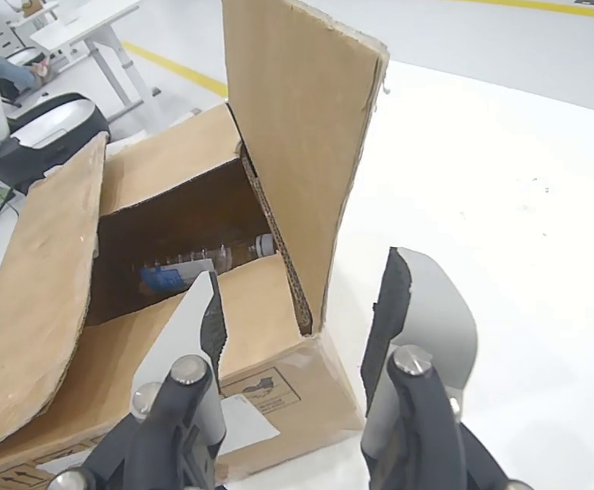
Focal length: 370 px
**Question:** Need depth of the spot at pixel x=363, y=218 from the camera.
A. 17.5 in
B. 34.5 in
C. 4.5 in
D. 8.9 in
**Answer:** A

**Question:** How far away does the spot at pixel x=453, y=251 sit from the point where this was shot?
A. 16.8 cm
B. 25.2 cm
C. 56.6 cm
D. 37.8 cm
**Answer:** D

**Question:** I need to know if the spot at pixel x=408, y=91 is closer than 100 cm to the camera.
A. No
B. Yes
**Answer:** B

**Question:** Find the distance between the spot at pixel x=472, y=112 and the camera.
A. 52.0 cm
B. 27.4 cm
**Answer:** A

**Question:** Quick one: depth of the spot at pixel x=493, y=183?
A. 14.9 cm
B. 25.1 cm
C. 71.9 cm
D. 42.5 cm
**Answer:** D

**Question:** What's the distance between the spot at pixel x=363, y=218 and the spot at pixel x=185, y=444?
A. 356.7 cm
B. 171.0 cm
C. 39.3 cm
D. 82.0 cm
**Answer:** C

